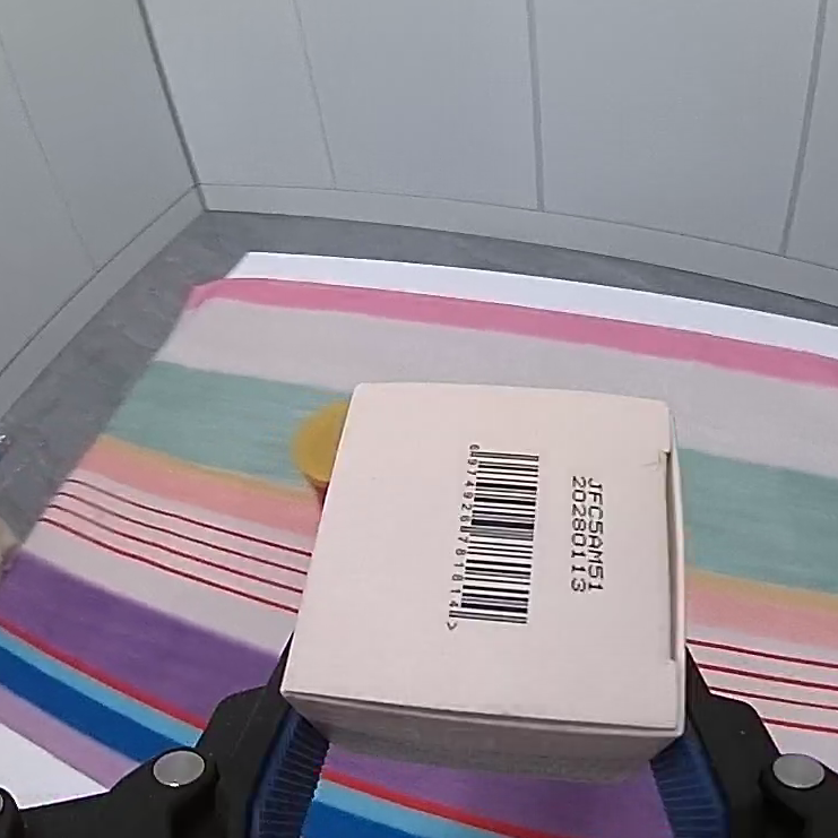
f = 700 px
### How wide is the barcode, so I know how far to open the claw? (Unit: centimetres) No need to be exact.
roughly 1cm

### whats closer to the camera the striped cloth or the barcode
the barcode

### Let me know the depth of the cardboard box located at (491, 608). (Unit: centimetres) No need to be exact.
roughly 9cm

